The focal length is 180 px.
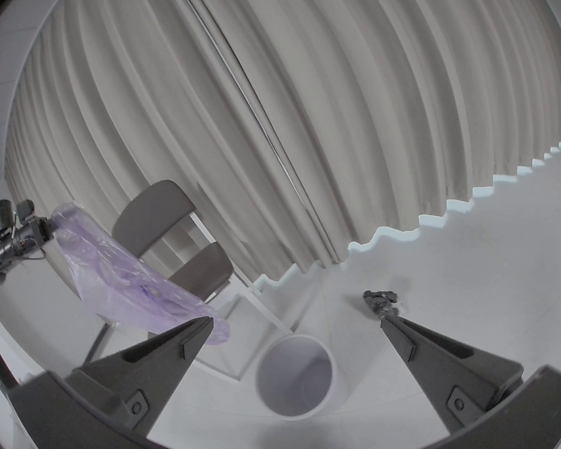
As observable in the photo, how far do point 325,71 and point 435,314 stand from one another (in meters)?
0.967

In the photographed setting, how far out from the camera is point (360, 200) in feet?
2.584

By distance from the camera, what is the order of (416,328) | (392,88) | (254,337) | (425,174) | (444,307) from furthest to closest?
1. (254,337)
2. (425,174)
3. (392,88)
4. (444,307)
5. (416,328)

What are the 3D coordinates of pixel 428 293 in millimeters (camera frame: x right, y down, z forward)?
(554, 260, 519)

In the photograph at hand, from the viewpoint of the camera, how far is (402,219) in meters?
0.758

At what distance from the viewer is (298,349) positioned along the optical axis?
48.2cm

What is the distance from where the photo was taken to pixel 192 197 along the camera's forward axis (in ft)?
2.920

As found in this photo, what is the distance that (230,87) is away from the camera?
555 mm

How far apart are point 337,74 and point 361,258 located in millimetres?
831

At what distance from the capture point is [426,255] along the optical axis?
2.123 ft

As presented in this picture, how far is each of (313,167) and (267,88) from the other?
34.7cm

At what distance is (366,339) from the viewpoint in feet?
1.738

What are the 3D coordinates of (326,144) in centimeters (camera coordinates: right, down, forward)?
(17.8, -32.2, 67.4)

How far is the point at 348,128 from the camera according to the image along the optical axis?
65.6cm

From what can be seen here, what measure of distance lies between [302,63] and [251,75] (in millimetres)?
192

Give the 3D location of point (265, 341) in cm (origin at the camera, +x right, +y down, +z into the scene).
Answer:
(-7.6, 54.1, 74.9)

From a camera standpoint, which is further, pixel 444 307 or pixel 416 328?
pixel 444 307

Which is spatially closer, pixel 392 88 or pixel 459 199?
pixel 392 88

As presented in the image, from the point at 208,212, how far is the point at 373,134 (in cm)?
86.7

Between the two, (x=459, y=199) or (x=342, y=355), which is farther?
(x=459, y=199)

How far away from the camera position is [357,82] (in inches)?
20.80

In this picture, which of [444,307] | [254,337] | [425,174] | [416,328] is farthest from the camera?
[254,337]

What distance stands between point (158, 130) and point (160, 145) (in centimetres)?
7.9
